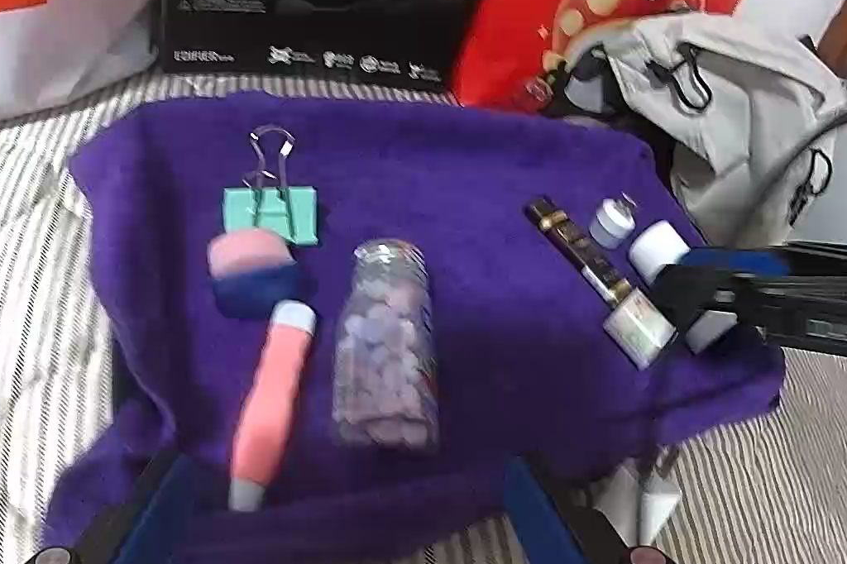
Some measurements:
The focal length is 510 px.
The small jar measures 0.035 metres across.
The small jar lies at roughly 0.168 metres from the camera.
